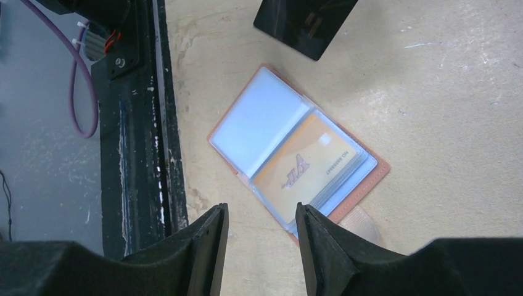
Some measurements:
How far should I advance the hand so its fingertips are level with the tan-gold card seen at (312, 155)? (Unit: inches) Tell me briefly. 3.3 in in the pointing direction.
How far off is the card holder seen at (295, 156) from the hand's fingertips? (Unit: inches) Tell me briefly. Estimated at 4.0 in.
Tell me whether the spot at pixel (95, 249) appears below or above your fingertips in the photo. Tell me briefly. The spot at pixel (95, 249) appears below the fingertips in the photo.
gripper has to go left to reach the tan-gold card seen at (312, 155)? no
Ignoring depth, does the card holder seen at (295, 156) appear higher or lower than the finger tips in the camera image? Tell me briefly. In the camera image, the card holder seen at (295, 156) appears higher than the finger tips.
